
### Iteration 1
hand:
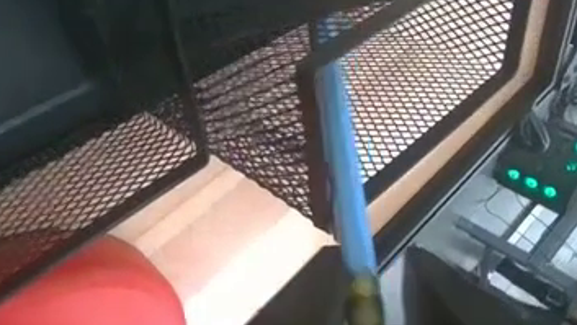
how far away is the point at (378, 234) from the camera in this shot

approx. 42.1 cm

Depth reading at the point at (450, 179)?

approx. 45.4 cm


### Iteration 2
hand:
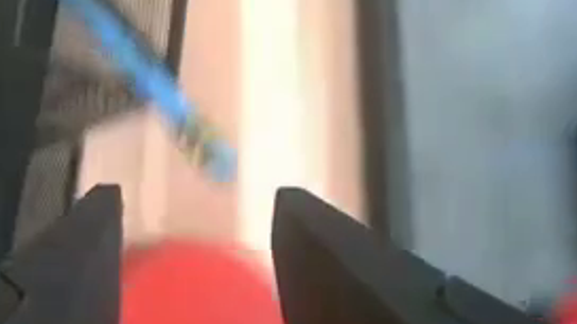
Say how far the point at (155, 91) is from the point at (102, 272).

approx. 12.8 cm

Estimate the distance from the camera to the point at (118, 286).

approx. 9.3 cm

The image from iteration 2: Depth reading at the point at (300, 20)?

approx. 41.6 cm

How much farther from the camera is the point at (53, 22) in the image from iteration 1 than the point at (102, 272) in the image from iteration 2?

9.0 cm

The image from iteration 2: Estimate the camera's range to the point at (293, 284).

approx. 9.8 cm

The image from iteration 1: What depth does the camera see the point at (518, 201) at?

approx. 331.2 cm

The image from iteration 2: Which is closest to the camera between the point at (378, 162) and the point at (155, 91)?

the point at (155, 91)

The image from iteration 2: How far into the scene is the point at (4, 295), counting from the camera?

approx. 6.5 cm

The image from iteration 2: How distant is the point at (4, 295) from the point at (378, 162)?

approx. 37.8 cm

